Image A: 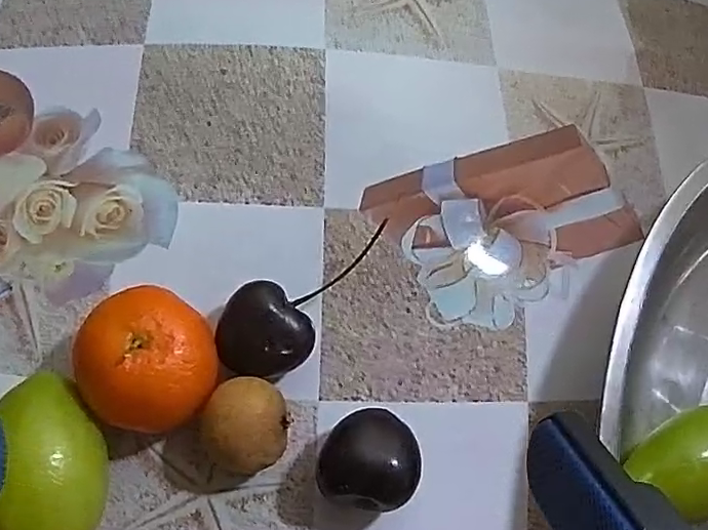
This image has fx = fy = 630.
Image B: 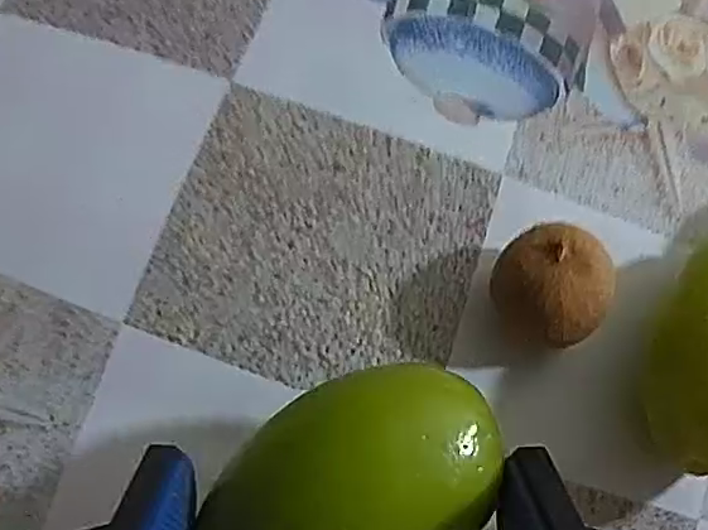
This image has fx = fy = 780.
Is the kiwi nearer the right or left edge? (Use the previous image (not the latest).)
Left.
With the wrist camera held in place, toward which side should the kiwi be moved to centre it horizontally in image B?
Left.
